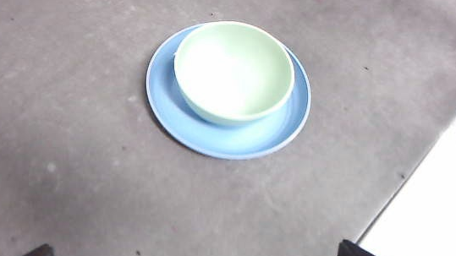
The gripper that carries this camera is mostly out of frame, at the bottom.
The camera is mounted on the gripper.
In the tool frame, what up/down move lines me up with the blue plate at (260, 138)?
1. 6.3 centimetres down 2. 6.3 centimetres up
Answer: 1
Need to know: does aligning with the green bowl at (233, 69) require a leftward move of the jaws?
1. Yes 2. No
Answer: 2
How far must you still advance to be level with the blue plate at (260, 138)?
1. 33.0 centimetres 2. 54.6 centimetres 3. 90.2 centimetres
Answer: 1
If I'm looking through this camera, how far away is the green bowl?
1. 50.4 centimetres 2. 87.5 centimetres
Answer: 1
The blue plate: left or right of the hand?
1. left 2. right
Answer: 2
